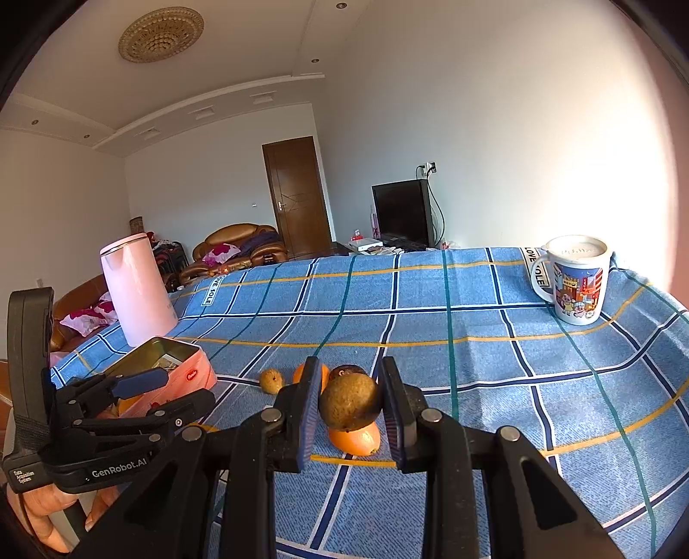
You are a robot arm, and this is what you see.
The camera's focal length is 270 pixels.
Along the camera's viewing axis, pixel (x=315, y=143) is 13.2 ft out.
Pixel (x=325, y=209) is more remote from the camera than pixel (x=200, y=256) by 3.2 ft.
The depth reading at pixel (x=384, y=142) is 6.7 ft.
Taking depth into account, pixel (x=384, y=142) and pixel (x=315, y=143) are 8.4 ft apart.
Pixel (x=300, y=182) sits 13.7 ft from the camera.
